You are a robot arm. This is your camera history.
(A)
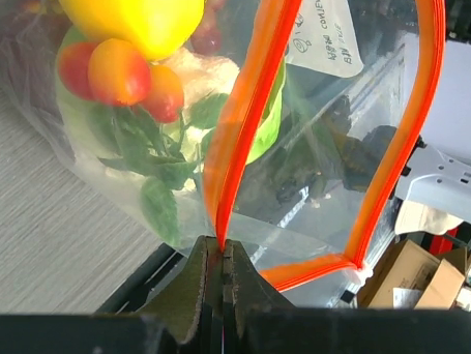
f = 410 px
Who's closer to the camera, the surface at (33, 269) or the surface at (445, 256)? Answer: surface at (33, 269)
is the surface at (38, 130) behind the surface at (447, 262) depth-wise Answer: no
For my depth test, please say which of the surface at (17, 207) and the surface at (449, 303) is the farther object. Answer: surface at (449, 303)
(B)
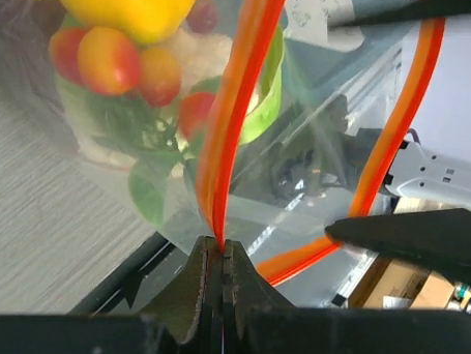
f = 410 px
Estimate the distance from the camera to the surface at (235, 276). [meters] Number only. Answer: 0.1
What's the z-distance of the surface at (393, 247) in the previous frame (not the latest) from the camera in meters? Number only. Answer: 1.4
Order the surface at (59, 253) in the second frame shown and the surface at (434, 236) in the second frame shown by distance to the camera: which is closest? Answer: surface at (434, 236) in the second frame shown
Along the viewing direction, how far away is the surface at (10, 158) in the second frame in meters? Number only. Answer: 0.3
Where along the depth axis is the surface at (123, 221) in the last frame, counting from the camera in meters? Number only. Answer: 0.4
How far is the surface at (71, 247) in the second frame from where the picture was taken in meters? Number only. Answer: 0.4
